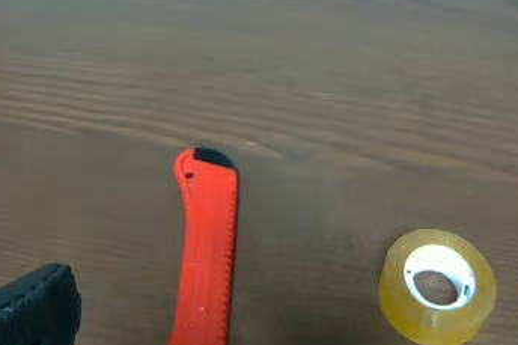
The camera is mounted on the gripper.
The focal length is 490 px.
**Question:** Measure the width of the yellow tape roll at (x=440, y=326) from the image.
Options: 3.6 centimetres | 5.2 centimetres
**Answer:** 5.2 centimetres

**Question:** Can you tell me which is farther away, the yellow tape roll at (x=440, y=326) or the red box cutter at (x=205, y=172)?
Options: the red box cutter | the yellow tape roll
**Answer:** the red box cutter

**Question:** Based on this photo, what's the distance between the red box cutter at (x=205, y=172) and the yellow tape roll at (x=440, y=326)?
Options: 14.8 centimetres | 7.2 centimetres
**Answer:** 14.8 centimetres

